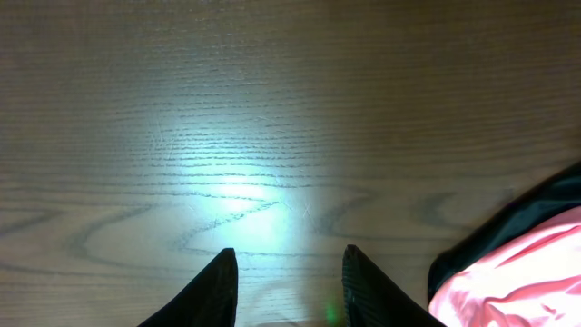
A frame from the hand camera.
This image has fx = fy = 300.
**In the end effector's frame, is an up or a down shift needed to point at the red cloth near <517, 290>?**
It's down.

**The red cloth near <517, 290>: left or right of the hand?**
Right, that's it.

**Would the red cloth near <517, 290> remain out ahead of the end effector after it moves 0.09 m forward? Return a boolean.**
true

